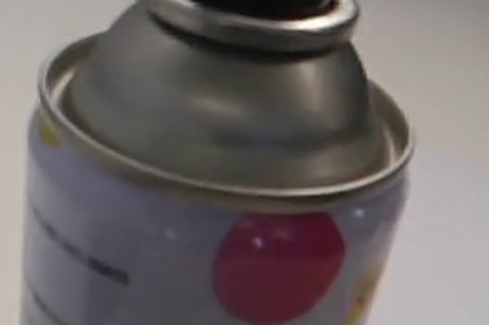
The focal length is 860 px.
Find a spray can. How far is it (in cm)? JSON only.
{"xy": [217, 149], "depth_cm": 11.3}
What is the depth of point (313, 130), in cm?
11.7
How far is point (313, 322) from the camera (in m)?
0.124
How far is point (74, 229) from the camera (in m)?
0.120
